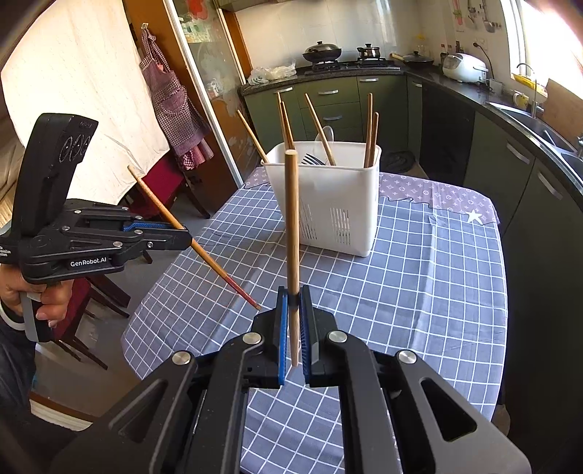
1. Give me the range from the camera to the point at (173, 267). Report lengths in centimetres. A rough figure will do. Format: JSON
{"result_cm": 42}
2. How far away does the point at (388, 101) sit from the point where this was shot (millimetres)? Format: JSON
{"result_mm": 1373}
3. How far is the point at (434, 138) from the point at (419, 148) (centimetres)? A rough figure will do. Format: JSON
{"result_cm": 32}
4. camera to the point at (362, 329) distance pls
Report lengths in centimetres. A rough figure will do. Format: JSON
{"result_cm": 26}
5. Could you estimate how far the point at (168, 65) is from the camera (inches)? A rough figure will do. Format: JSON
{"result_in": 33}
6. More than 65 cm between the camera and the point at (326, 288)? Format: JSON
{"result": false}
